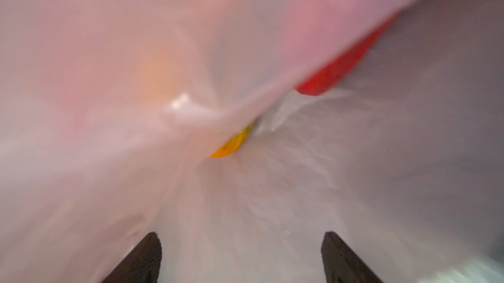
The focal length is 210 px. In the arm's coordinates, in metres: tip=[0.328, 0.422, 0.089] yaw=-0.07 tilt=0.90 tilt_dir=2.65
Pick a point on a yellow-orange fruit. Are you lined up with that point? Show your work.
Yellow-orange fruit: pixel (230, 145)
Where the gripper would land, going straight down: (321, 194)
Offset right in the picture ≈ -0.084 m
Offset up in the picture ≈ 0.018 m
Picture right, in the arm's axes = (cos(yaw), sin(yaw)) = (cos(-0.07), sin(-0.07)) = (0.998, -0.070)
Picture up, in the arm's axes = (-sin(yaw), cos(yaw)) = (0.070, 0.998)
Move = offset right * picture right + offset up * picture up = -0.084 * (0.998, -0.070) + 0.018 * (0.070, 0.998) = (-0.083, 0.024) m
Goal = tip + move = (0.328, 0.422) + (-0.083, 0.024) = (0.245, 0.446) m
Length of the move = sqrt((-0.083)^2 + 0.024^2) = 0.086 m
Lined up (within 0.02 m)? 0.086 >= 0.02, so no
